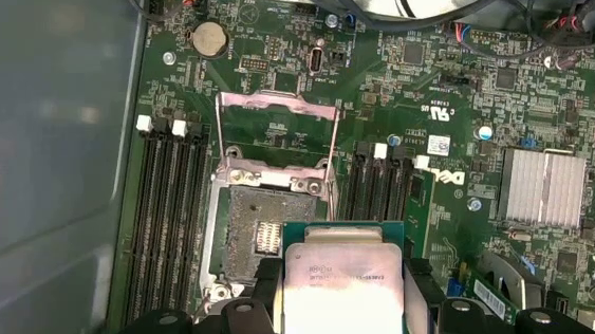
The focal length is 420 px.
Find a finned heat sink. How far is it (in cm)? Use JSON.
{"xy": [542, 185], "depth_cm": 24.4}
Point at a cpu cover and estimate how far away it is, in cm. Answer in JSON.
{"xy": [281, 103], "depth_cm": 25.1}
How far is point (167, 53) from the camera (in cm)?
25.2
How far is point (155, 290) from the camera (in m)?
0.249
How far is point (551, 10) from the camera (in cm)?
26.5
